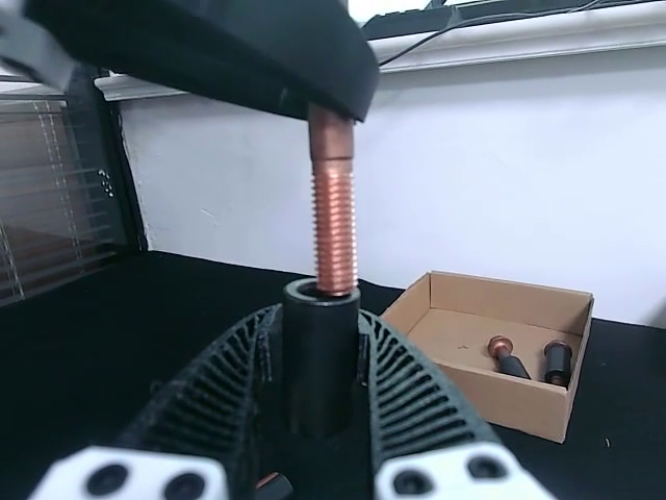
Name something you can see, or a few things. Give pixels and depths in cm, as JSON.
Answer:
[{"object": "sleeve", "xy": [321, 365], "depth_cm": 11.4}]

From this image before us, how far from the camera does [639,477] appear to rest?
0.899 feet

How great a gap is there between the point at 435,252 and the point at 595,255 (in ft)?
0.50

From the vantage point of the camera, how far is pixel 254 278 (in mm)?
616

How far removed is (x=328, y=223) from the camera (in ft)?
0.36

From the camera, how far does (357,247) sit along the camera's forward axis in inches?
21.91

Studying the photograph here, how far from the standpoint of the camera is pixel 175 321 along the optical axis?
0.52m

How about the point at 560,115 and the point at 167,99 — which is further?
the point at 167,99

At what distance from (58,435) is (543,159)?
46.0 cm

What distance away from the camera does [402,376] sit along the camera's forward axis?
9.8cm

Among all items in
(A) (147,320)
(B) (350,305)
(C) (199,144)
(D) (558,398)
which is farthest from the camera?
(C) (199,144)

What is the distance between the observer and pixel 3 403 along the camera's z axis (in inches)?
15.67

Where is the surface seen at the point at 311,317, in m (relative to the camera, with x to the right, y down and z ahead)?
(-0.008, 0.016, 0.111)

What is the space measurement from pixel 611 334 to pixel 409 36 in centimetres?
32.3

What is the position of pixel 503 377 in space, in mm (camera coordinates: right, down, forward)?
(104, 84, 310)

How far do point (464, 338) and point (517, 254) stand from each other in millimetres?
105

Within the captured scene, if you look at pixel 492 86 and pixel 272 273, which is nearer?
pixel 492 86

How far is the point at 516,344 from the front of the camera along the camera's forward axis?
410 mm
